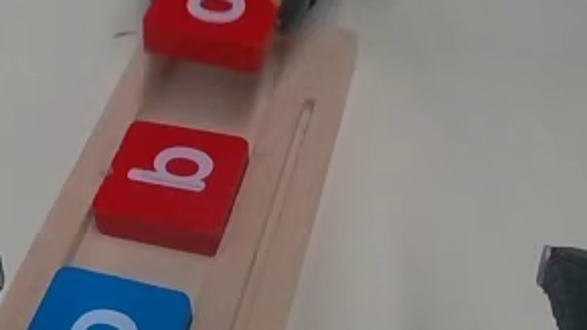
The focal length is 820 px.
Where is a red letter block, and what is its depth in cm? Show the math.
Location: (171, 189)
Opposite edges: (110, 172), (232, 198)
Apparent size = sqrt((232 - 110)**2 + (198 - 172)**2) = 125 px
True size ~ 2.9 cm
Depth = focal length * true size / apparent size = 820 * 2.9 / 125 = 19.0 cm
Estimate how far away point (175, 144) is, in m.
0.190
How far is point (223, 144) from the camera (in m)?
0.189
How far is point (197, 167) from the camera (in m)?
0.186
